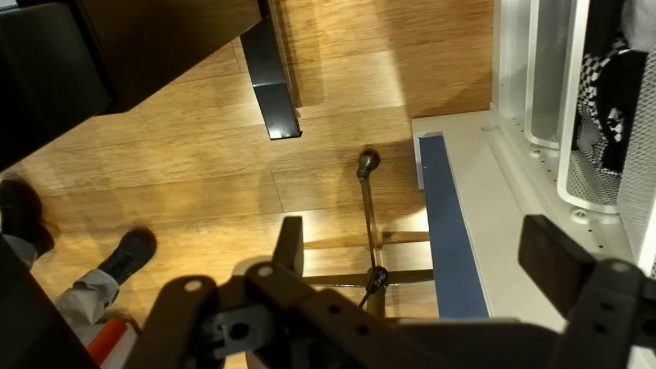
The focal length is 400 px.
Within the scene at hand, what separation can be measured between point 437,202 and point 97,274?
3.240 feet

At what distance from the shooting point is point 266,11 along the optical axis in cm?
75.5

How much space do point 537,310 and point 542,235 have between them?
1.046 ft

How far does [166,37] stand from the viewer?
41.7cm

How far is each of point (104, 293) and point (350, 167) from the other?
77.5cm

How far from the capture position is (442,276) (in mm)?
501

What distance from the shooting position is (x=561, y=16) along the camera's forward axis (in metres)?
0.59

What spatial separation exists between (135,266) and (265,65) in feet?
2.41

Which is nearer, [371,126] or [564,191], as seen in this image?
[564,191]

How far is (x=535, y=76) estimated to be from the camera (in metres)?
0.62

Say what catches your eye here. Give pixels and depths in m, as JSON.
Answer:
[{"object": "floor", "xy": [333, 193], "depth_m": 1.050}]

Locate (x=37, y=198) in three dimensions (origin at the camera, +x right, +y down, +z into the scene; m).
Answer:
(-0.824, 0.040, 1.164)

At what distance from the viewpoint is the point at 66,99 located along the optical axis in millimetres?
293

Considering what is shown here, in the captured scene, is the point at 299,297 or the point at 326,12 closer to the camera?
the point at 299,297

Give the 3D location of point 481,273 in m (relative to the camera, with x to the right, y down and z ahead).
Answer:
(0.181, 0.104, 0.471)

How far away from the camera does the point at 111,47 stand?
337 millimetres

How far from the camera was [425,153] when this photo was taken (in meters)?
0.79

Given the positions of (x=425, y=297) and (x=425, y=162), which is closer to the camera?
(x=425, y=162)
